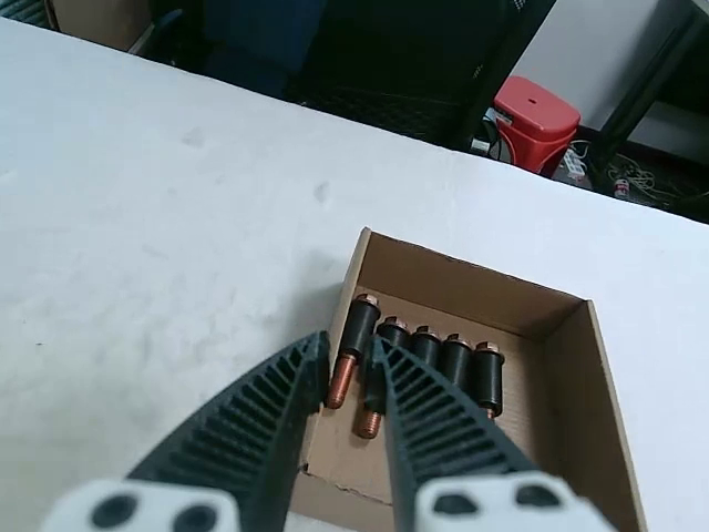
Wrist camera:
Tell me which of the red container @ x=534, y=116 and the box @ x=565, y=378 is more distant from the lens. the red container
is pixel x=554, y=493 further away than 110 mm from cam no
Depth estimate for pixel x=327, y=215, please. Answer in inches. 14.8 in
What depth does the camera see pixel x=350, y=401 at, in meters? 0.273 m
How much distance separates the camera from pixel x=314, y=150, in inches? 16.9 in
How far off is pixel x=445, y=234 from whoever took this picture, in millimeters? 396 mm
